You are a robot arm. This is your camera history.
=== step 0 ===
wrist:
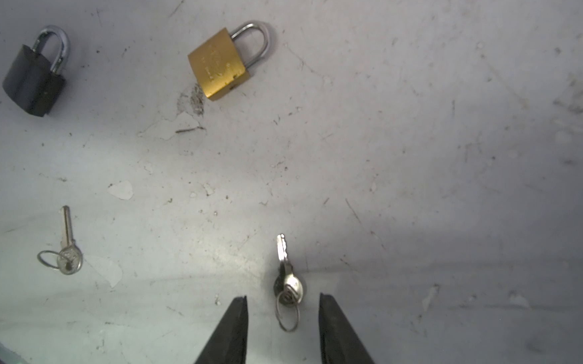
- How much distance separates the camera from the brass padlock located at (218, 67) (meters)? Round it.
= 0.11
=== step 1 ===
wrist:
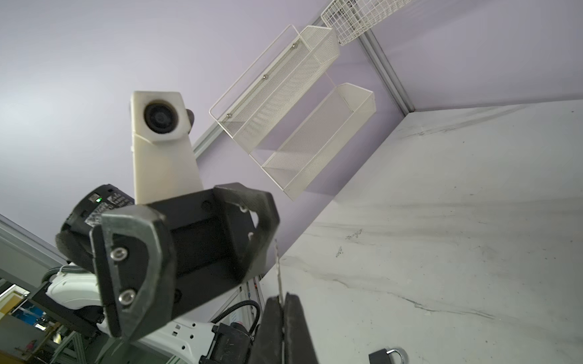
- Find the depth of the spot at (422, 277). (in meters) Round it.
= 0.39
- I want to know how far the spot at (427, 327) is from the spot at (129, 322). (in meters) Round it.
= 0.39
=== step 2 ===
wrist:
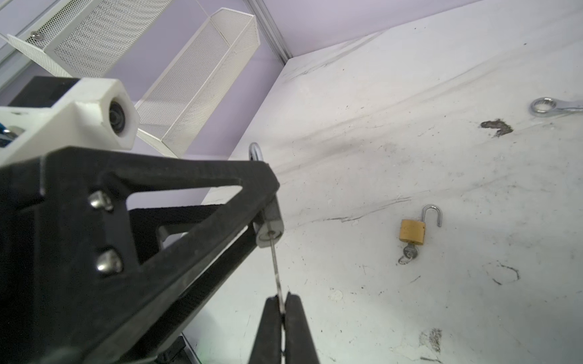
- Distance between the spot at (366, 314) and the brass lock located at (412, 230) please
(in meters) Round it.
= 0.10
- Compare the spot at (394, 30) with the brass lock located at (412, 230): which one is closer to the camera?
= brass lock located at (412, 230)
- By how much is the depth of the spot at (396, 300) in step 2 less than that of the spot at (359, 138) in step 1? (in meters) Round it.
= 0.51
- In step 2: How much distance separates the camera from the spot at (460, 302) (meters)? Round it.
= 0.23
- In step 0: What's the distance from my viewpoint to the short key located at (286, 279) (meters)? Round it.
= 0.11
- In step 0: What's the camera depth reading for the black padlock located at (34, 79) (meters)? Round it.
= 0.13
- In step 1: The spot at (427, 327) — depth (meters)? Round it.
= 0.34
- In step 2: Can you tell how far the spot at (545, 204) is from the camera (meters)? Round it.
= 0.23
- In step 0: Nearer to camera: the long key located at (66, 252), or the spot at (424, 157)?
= spot at (424, 157)
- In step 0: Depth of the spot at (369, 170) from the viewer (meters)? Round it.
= 0.11
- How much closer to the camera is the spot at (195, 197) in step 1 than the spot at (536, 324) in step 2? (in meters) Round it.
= 0.04
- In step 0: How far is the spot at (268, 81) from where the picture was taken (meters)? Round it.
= 0.12
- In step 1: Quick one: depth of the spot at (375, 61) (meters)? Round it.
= 0.71
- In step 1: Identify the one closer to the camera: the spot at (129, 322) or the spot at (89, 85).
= spot at (129, 322)
